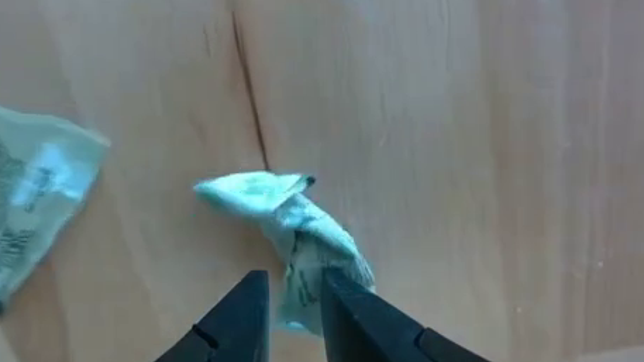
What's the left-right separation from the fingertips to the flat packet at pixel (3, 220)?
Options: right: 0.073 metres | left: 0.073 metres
left: 0.073 metres
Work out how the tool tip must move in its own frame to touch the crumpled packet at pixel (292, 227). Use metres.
Left: 0.003 metres, then up: 0.016 metres, then forward: 0.003 metres.
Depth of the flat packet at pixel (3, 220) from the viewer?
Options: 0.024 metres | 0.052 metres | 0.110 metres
0.110 metres
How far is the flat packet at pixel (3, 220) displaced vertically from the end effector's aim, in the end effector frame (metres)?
Up: 0.016 metres.
